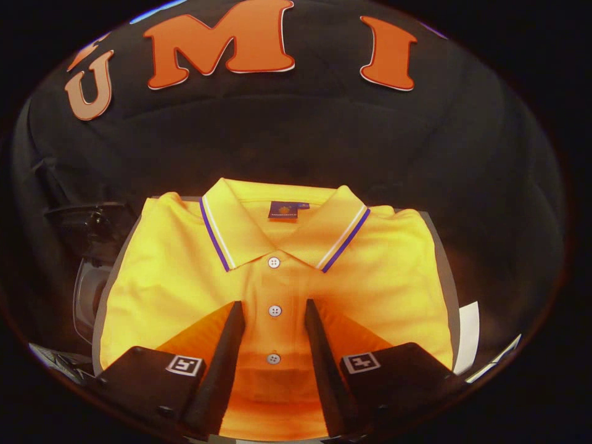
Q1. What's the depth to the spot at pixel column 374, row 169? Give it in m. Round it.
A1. 0.61 m

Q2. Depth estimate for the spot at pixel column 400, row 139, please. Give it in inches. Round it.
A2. 20 in

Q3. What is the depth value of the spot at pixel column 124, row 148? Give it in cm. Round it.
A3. 45 cm

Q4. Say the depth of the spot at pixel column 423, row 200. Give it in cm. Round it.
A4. 72 cm

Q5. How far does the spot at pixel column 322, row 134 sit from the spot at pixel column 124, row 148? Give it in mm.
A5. 674 mm

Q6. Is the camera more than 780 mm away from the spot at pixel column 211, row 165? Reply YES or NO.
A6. NO

